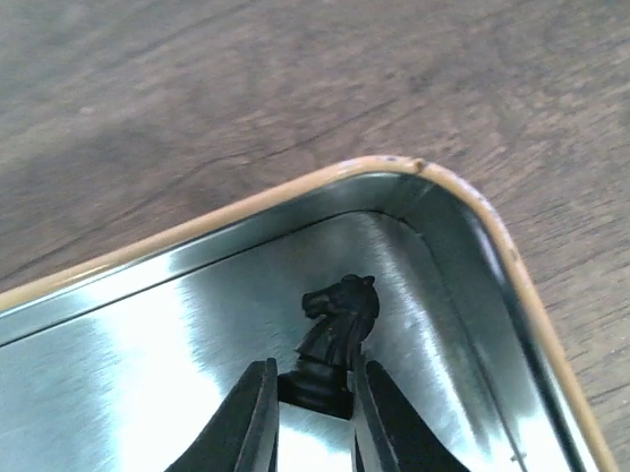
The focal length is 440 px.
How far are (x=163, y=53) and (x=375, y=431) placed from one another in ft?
0.392

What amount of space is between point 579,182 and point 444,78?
0.153 feet

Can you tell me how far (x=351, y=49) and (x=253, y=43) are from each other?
0.029 metres

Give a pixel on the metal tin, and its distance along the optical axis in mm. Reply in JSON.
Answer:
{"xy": [117, 342], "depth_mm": 122}

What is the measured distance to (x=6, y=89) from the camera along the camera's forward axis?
132 mm

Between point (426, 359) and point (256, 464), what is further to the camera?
point (426, 359)

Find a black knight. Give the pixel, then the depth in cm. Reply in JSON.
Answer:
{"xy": [338, 325], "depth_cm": 10.8}

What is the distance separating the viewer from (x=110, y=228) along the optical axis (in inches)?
4.96

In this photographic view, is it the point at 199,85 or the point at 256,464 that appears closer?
the point at 256,464

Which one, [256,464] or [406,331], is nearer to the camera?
[256,464]

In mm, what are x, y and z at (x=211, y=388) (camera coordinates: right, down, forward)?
(-28, 41, 119)

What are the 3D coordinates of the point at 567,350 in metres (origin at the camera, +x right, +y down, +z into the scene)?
(0.066, 0.030, 0.116)

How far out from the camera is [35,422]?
4.76 inches

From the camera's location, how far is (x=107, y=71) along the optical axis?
0.131 metres

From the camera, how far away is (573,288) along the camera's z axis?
11.8 centimetres

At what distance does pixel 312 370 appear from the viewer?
0.098m

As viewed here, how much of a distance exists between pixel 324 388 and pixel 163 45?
0.355 ft

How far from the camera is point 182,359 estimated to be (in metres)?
0.121

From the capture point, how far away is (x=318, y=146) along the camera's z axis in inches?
4.93
